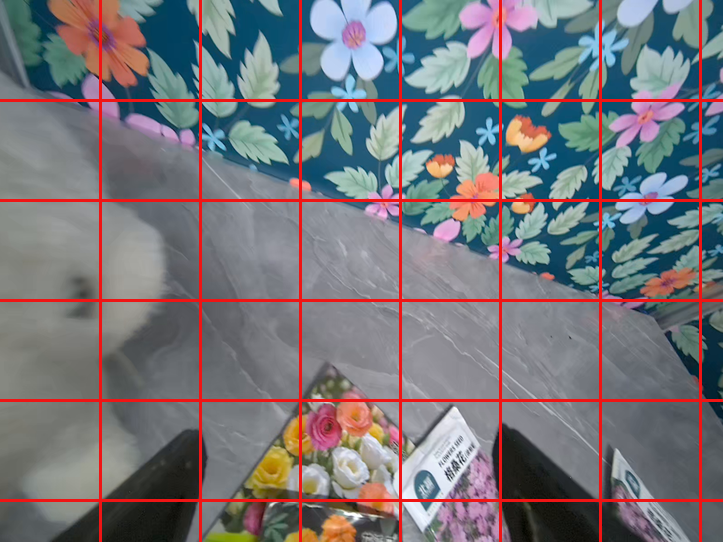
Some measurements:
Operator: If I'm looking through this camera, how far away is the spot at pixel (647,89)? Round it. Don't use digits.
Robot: Thirty-seven centimetres
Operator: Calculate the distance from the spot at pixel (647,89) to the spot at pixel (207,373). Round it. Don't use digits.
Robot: Fifty-six centimetres
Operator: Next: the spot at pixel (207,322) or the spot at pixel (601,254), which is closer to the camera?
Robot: The spot at pixel (207,322)
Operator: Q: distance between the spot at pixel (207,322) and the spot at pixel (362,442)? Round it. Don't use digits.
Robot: Seventeen centimetres
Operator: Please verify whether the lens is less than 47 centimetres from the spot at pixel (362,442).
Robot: Yes
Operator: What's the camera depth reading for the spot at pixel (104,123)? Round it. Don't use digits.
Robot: Thirty-five centimetres
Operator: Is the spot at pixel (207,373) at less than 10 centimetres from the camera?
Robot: No
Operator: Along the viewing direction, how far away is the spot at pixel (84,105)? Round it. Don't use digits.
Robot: Thirty-six centimetres
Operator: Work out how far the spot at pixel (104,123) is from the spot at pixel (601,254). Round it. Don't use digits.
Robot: Seventy-eight centimetres
